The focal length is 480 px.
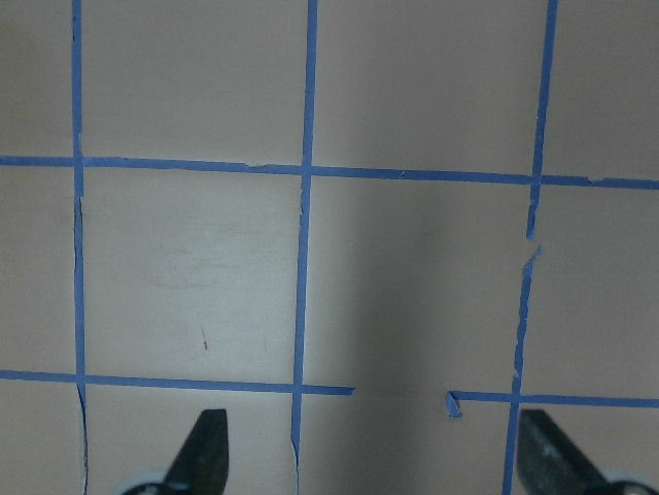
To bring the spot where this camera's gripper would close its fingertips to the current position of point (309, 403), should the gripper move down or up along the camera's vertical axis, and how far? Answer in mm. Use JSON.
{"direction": "down", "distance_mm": 113}

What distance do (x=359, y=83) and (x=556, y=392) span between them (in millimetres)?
395

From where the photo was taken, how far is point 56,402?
1.746 ft

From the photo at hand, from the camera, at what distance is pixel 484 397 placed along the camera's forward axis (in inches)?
20.70

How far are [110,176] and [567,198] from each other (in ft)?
1.57

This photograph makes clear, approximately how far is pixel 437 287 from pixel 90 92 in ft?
1.36

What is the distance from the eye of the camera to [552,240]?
1.658ft

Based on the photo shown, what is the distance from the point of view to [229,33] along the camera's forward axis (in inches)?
19.03

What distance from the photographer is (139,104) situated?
493 millimetres

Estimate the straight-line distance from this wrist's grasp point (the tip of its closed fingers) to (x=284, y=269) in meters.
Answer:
0.36

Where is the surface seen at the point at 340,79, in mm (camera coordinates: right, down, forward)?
(8, -173, 488)

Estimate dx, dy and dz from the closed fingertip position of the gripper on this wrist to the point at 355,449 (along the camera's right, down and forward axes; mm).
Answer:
(14, 166, 375)

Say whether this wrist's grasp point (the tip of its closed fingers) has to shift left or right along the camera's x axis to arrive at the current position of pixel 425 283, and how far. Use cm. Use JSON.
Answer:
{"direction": "right", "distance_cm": 8.8}

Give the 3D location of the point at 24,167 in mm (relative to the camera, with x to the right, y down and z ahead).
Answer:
(-324, -86, 502)

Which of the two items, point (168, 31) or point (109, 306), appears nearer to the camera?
point (168, 31)

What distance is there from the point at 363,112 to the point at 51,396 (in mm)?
462

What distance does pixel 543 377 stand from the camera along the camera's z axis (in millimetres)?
523

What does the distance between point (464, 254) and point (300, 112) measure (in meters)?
0.23

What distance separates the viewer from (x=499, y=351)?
20.47 inches

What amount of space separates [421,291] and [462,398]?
0.13m

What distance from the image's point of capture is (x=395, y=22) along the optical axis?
0.48 metres

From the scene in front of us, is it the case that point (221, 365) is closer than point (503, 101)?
No

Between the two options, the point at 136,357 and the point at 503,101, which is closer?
the point at 503,101

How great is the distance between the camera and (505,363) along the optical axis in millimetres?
521

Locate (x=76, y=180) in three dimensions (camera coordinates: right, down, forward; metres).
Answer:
(-0.269, -0.072, 0.503)
